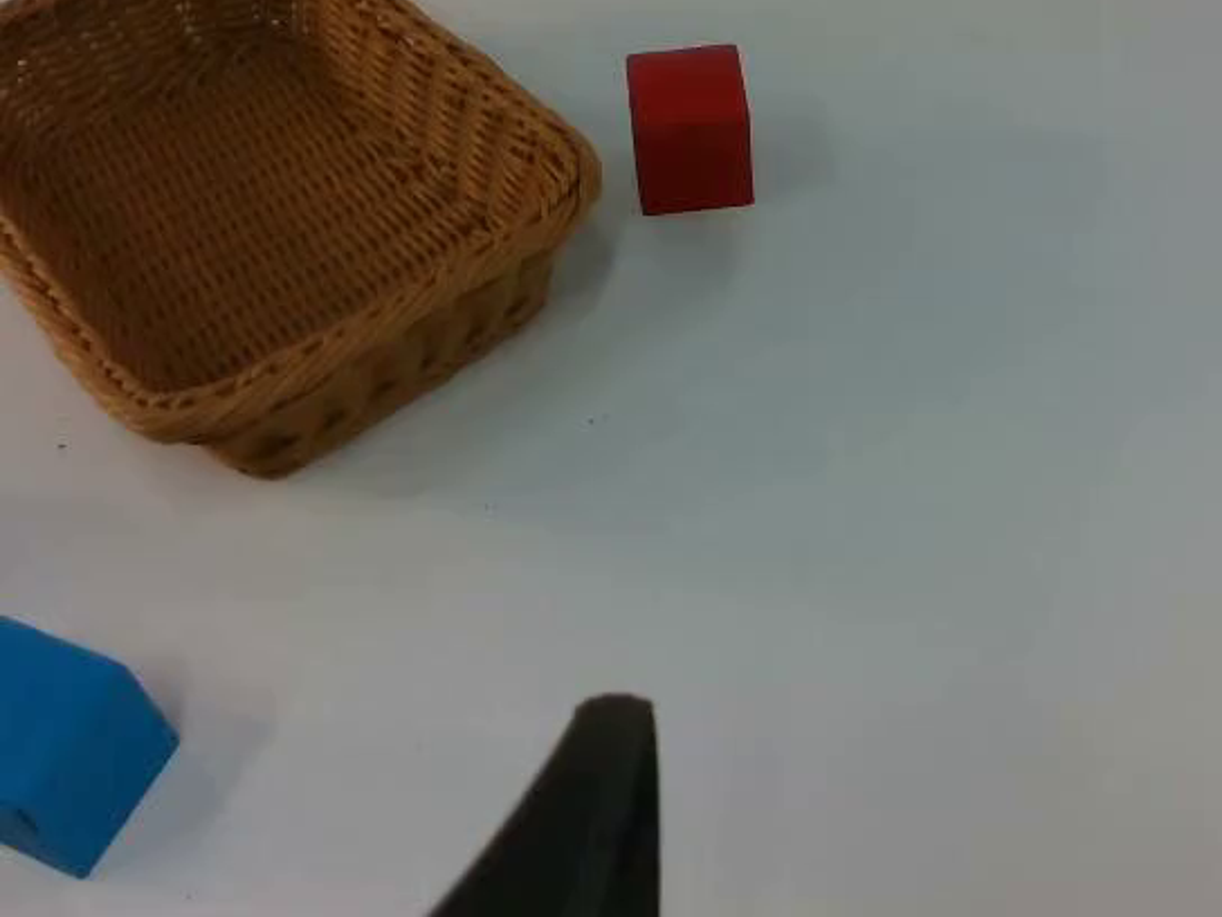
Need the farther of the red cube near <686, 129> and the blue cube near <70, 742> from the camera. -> For the red cube near <686, 129> versus the blue cube near <70, 742>, the deeper object is the red cube.
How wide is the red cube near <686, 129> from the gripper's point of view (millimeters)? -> The real-world width of the red cube near <686, 129> is close to 49 millimeters.
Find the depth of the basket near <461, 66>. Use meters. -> The depth of the basket near <461, 66> is 0.552 meters.
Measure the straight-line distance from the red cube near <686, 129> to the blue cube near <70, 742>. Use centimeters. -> Measured in 3D, the distance from the red cube near <686, 129> to the blue cube near <70, 742> is 31.3 centimeters.
